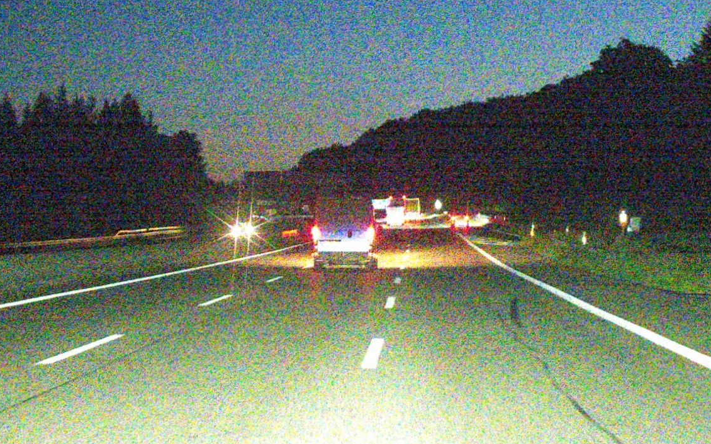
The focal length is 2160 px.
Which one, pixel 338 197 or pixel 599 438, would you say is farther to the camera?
pixel 338 197

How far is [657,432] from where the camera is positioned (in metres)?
16.6

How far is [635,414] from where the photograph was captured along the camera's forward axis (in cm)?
1826

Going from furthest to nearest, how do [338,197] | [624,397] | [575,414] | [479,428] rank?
[338,197] → [624,397] → [575,414] → [479,428]

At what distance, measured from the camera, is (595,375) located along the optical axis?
22.8 metres

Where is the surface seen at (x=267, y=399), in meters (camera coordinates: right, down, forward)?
(-0.79, 1.58, 19.23)

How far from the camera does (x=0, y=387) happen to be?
20658 mm

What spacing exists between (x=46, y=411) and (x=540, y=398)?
4.59m

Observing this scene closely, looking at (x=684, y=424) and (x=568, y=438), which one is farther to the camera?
(x=684, y=424)

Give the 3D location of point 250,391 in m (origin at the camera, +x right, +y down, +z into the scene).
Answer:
(-0.98, 1.57, 20.12)

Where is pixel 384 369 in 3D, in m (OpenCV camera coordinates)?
(0.32, 1.61, 23.76)

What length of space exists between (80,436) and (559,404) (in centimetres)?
498

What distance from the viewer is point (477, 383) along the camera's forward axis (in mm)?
21606

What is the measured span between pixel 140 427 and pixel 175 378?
5.25 metres

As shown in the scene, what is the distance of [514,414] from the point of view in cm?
1802

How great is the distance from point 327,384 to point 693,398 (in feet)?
12.1

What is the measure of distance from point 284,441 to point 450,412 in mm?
2990

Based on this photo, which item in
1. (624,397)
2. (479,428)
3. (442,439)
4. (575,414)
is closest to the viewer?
(442,439)

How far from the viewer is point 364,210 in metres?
69.3

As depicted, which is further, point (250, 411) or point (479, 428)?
point (250, 411)

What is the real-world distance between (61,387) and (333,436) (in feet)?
17.0

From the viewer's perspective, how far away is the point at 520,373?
23.2 m

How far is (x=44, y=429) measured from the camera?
16.4 m
